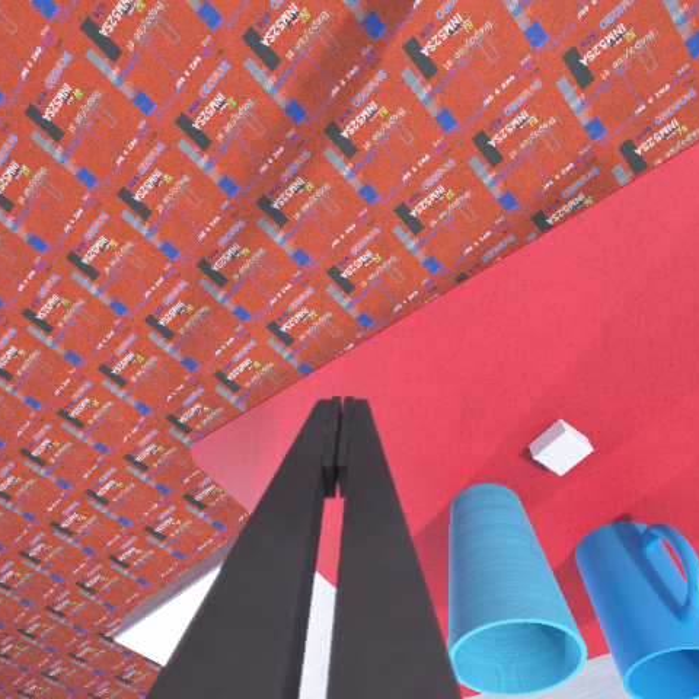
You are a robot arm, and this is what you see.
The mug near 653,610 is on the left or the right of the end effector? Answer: right
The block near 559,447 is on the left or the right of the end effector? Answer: right
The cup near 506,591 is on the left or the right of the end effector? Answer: right
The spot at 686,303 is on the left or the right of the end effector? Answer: right
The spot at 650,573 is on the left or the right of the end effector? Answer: right
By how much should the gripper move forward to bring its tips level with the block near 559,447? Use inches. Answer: 5.5 inches
